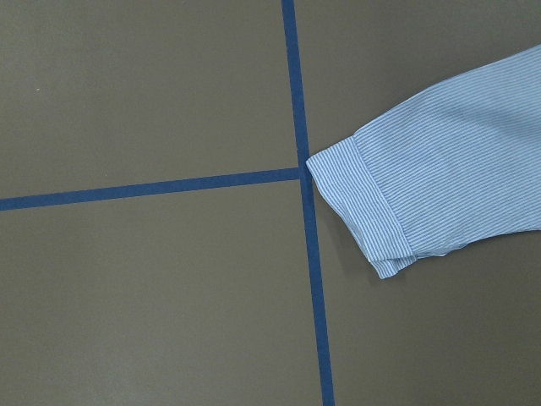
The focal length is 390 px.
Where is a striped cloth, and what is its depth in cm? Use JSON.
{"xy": [436, 177], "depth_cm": 31.6}
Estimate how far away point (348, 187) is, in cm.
31.7
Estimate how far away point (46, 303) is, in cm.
33.6
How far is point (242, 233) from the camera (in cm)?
32.8
